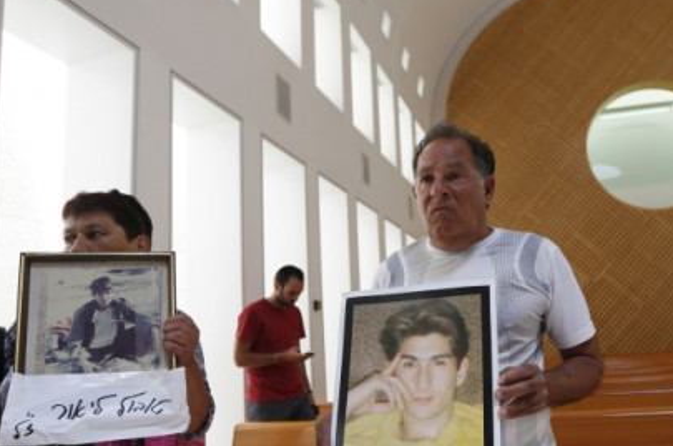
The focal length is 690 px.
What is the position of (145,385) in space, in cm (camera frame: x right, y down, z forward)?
(-31, 27, 119)

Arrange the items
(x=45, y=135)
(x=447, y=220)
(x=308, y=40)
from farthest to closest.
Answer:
(x=308, y=40) → (x=45, y=135) → (x=447, y=220)

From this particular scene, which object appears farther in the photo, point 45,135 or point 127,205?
point 45,135

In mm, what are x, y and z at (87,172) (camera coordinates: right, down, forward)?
(-1276, -252, 3910)

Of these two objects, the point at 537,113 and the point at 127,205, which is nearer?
the point at 127,205

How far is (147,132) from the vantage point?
397 cm

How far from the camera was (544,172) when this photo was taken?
10005 millimetres

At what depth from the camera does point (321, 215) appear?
7.18 metres

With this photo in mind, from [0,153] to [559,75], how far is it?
800cm

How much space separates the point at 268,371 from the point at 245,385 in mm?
633

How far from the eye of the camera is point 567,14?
34.1 ft

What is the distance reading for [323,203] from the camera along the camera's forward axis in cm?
707

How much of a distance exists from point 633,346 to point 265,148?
6.22m

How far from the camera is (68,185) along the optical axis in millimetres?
3948

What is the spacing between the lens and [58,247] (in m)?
4.51

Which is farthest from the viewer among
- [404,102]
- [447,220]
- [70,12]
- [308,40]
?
[404,102]

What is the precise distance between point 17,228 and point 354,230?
3.45m

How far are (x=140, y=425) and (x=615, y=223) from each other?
9415mm

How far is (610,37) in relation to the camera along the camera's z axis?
1007 centimetres

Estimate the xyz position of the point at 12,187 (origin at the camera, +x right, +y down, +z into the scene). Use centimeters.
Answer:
(-184, -19, 438)

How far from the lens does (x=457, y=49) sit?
10950mm

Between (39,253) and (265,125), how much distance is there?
4.20 m
